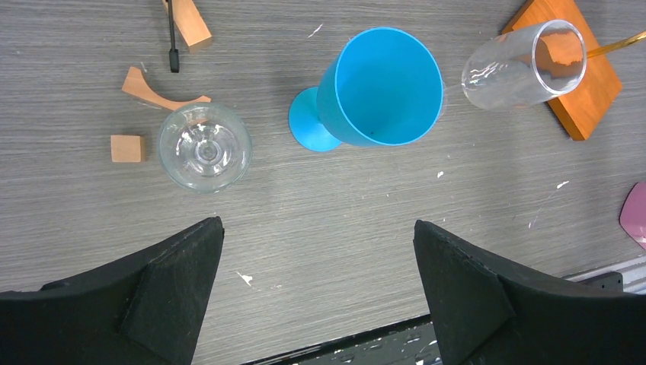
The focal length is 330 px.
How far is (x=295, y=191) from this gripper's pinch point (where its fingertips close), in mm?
234

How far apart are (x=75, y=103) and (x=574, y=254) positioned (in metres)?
0.713

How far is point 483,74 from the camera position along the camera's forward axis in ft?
0.977

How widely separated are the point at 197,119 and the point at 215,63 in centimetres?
12.9

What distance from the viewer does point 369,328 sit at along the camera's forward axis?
0.424 metres

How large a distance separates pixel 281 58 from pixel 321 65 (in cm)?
4.7

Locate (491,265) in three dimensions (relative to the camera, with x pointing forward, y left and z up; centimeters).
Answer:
(8.8, -4.6, -2.2)

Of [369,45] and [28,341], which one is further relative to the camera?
[369,45]

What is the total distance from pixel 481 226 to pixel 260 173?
0.324 metres

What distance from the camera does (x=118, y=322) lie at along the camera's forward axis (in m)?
0.073

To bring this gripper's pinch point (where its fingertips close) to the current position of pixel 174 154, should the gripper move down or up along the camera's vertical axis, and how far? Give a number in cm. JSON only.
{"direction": "up", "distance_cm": 3.9}

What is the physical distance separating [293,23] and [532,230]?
1.496 ft

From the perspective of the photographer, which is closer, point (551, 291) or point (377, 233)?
point (551, 291)

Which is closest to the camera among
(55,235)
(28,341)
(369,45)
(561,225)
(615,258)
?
(28,341)

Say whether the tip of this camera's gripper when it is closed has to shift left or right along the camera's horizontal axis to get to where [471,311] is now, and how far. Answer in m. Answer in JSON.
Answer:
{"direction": "right", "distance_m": 0.045}

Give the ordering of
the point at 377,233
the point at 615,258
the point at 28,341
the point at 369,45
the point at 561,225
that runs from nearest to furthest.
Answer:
the point at 28,341 < the point at 369,45 < the point at 377,233 < the point at 561,225 < the point at 615,258

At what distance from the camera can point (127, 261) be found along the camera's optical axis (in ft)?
0.301

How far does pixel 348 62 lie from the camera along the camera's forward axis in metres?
0.269

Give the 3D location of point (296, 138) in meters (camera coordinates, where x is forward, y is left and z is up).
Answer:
(0.374, 0.030, 0.051)

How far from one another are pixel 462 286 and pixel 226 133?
0.666 feet

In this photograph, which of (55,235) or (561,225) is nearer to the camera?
(55,235)

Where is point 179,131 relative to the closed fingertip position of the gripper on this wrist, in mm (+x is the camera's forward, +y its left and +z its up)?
(88, 101, 56)

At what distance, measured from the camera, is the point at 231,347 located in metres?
0.371

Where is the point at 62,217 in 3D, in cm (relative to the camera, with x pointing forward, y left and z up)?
(31.2, 25.0, -3.3)

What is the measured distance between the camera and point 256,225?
1.214ft

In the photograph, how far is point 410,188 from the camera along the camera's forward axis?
1.407ft

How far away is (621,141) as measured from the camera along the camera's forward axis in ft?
1.812
